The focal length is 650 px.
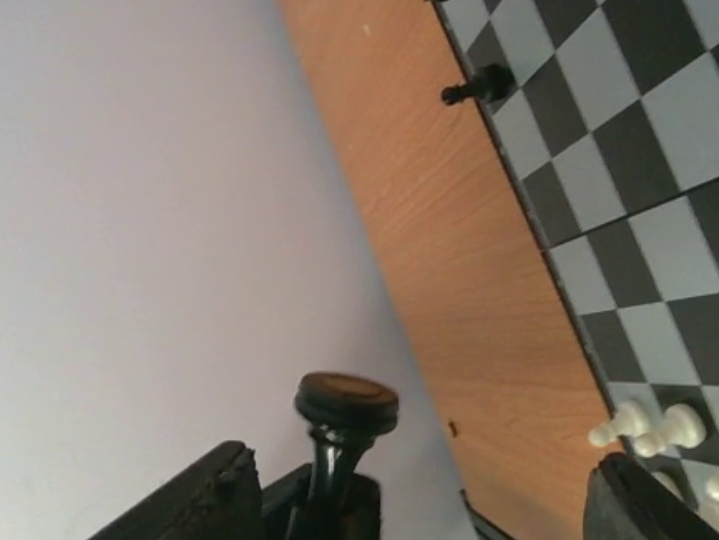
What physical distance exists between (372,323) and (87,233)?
299 mm

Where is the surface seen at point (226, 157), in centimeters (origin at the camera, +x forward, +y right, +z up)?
(69.2, -13.7, 11.8)

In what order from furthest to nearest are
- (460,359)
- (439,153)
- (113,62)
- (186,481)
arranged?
(113,62), (460,359), (439,153), (186,481)

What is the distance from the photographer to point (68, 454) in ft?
2.107

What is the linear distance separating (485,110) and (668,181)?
11.4cm

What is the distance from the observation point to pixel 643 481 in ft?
0.252

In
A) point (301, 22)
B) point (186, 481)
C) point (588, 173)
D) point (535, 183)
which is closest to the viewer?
point (186, 481)

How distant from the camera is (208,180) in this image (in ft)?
2.254

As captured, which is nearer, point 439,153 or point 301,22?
point 439,153

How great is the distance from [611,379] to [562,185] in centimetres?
8.8

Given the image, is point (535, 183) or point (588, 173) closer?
point (588, 173)

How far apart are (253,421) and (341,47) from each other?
0.377m

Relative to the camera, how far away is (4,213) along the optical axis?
0.653 meters

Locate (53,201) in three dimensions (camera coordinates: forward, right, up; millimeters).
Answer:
(661, -297, 67)

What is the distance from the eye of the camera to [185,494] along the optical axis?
0.074m

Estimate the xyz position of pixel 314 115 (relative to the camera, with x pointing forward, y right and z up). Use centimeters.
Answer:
(71.0, -4.8, 16.8)

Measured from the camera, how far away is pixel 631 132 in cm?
20.1

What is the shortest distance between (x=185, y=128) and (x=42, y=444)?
0.334m

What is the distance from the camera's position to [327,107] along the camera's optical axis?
2.027 ft

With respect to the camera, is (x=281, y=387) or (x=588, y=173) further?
(x=281, y=387)

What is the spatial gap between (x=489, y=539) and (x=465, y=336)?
273 mm

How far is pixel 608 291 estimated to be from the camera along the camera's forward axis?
24.9 cm

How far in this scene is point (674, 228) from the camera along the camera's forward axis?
19.8cm
